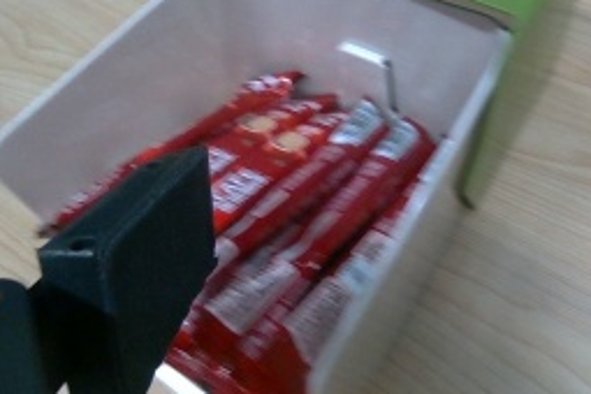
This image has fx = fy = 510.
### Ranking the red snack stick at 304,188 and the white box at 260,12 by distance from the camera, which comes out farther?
The white box, by depth.

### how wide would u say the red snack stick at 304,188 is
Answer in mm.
Probably around 15 mm.

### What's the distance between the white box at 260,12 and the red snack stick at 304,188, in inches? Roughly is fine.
Close to 4 in.

